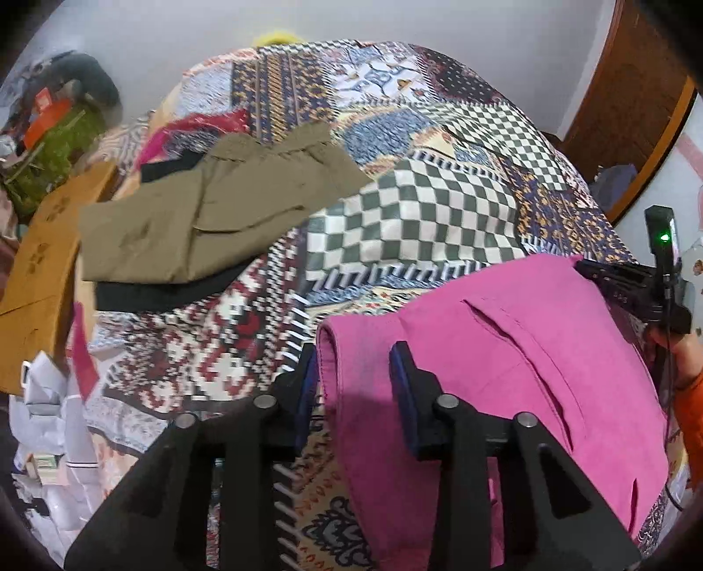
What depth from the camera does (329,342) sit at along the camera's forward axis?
0.12m

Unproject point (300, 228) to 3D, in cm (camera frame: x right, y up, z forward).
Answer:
(-4.0, 4.2, 20.4)

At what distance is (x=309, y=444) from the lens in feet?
0.36

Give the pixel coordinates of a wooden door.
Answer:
(633, 88)

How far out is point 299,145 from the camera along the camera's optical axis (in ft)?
0.94

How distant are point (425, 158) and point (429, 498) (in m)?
0.23

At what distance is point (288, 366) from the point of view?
15.0cm

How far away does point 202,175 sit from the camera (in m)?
0.27

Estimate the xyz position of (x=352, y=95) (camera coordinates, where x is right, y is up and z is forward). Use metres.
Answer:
(0.000, 0.332, 0.396)

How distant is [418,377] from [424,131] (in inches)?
9.98

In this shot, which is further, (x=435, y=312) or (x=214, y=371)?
(x=214, y=371)

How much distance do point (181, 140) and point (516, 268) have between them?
0.47m

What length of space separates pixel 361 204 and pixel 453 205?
0.07m

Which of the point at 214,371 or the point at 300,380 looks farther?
the point at 214,371

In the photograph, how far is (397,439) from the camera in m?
0.09

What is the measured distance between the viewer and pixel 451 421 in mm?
67

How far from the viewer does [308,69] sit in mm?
419

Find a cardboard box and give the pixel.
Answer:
(44, 263)

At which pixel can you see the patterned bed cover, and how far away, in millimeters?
[418, 211], 190 millimeters
